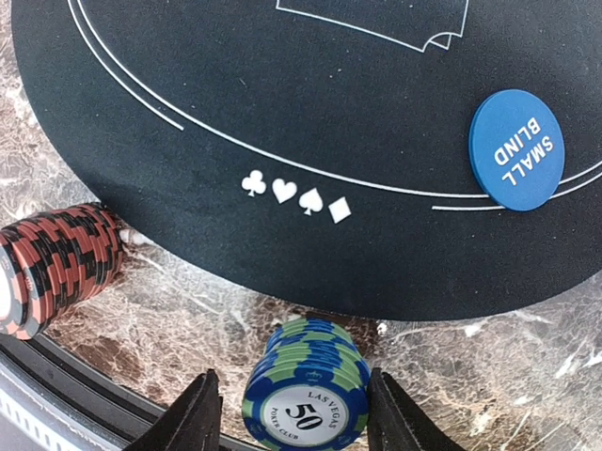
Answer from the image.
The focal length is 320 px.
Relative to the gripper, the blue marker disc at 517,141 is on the right.
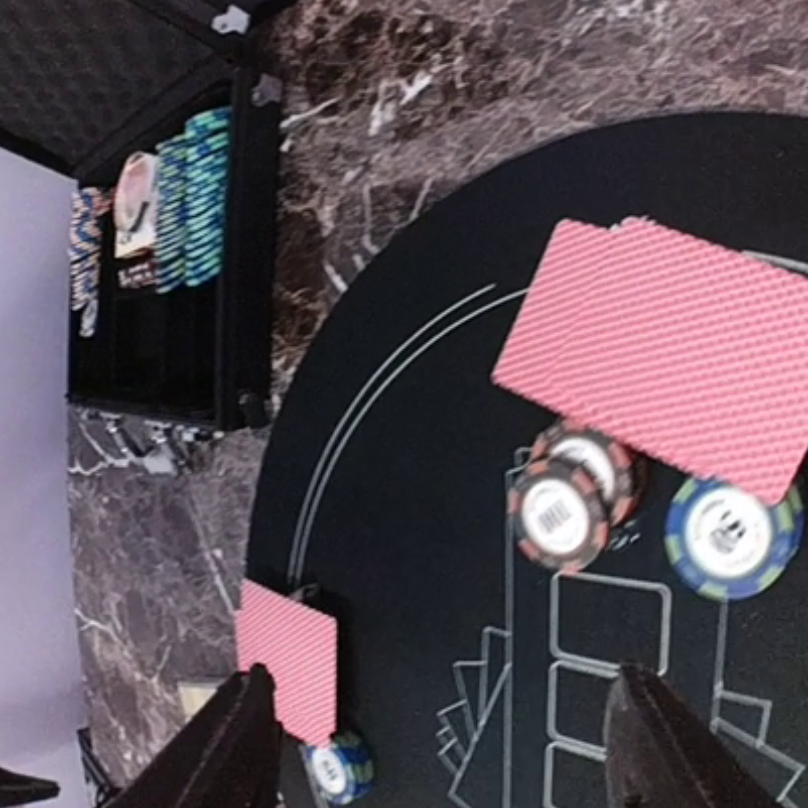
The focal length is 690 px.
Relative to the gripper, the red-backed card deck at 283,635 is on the left.
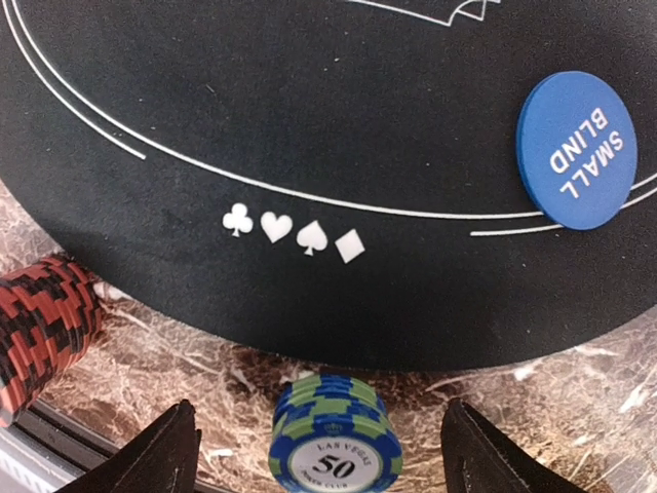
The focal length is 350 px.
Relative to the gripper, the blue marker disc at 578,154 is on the right.
